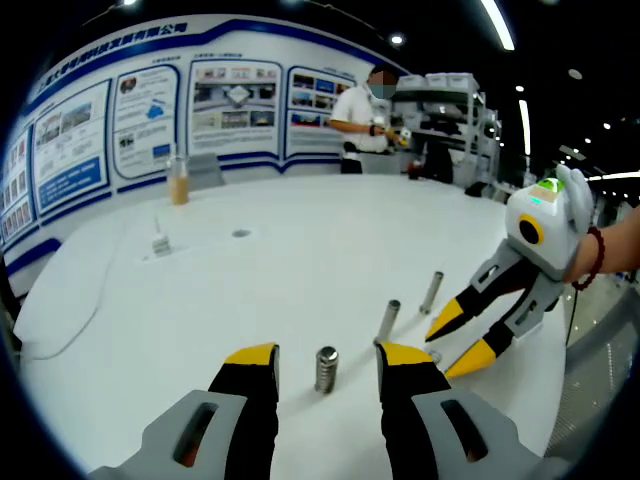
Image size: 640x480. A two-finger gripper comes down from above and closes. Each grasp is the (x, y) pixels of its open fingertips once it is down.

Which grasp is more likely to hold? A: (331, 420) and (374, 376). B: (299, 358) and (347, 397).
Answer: B

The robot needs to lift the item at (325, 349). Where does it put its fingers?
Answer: [[301, 371], [350, 376]]

